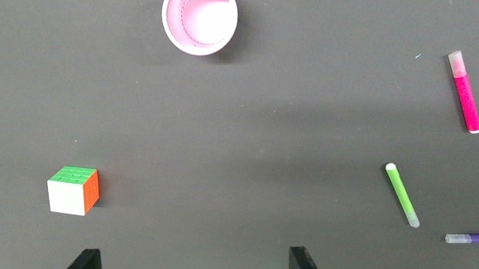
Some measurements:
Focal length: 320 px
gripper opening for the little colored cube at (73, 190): 8 cm
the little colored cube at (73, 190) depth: 54 cm
